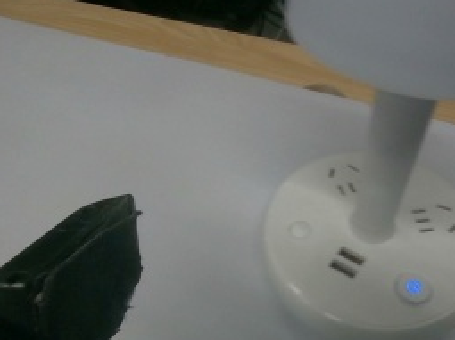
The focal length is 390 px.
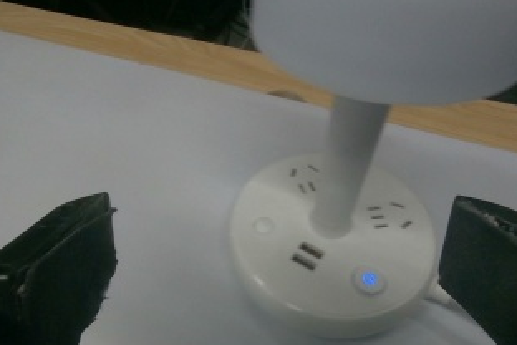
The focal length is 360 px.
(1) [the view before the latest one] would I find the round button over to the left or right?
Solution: right
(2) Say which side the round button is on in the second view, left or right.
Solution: right
